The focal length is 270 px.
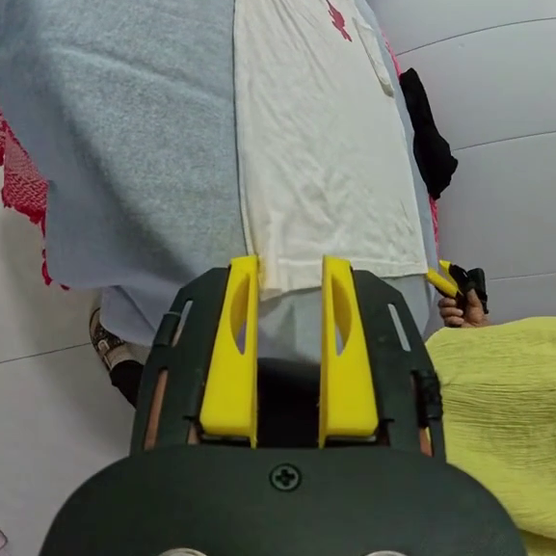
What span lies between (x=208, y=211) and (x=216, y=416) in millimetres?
140

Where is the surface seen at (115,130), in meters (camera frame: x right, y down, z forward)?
(-0.096, -0.084, 0.127)

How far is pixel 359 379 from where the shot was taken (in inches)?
2.85

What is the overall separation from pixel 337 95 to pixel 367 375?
1.374 feet

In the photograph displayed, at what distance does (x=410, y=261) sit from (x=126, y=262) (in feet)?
1.771

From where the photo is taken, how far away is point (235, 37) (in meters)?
0.195

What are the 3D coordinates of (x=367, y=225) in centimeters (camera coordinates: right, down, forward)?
(13.1, -7.7, 37.7)

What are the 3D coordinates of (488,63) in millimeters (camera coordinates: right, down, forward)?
(983, -1000, 769)

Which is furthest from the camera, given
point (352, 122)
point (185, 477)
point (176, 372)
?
point (352, 122)

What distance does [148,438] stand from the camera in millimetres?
59

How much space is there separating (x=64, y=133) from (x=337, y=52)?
47.3 centimetres

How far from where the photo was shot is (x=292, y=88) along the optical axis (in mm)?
261

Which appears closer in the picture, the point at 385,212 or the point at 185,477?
the point at 185,477

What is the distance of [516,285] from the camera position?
0.961 metres

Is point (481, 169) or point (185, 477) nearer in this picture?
point (185, 477)

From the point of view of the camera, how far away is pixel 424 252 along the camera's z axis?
0.665 metres

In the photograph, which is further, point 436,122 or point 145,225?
point 436,122

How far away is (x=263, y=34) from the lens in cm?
22.6

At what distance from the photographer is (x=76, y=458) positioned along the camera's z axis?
0.643 m

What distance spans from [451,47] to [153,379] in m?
1.661

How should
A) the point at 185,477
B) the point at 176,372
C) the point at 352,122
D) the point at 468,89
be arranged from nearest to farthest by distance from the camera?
the point at 185,477 → the point at 176,372 → the point at 352,122 → the point at 468,89

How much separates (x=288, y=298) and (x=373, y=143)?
38.5 centimetres

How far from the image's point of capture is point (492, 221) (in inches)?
38.77
